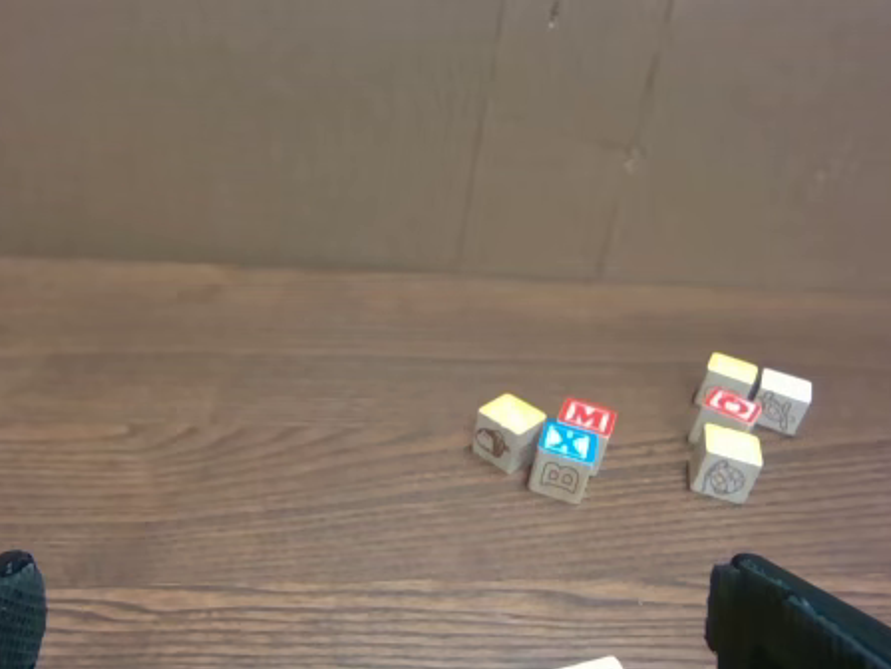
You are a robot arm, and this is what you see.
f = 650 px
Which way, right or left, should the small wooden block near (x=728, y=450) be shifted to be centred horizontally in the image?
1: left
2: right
1
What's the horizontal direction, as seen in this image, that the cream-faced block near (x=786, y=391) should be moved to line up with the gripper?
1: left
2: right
1
